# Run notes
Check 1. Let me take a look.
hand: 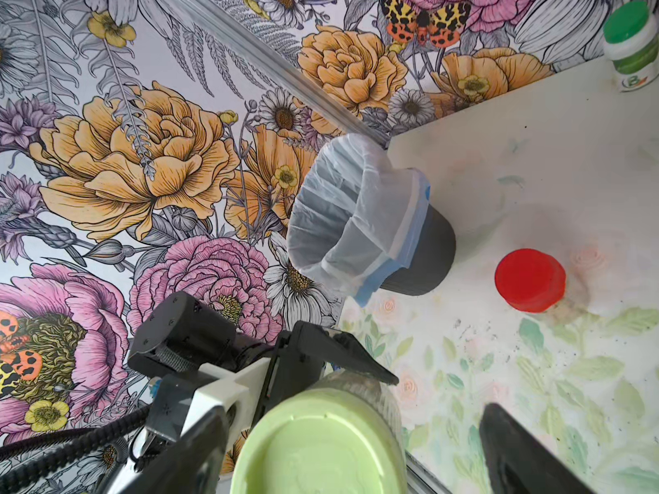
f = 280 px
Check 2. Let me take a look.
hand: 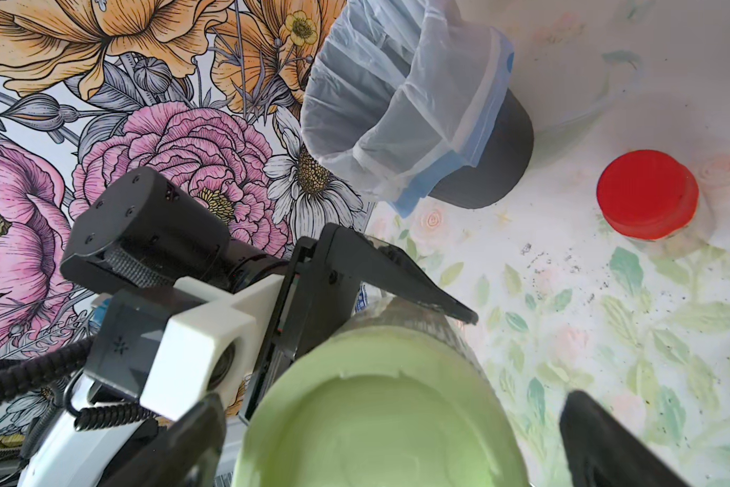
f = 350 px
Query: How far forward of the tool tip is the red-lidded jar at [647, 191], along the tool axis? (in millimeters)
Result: 209 mm
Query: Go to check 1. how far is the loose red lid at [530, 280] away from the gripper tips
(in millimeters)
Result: 307 mm
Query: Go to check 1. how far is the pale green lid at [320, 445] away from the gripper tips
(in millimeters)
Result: 55 mm
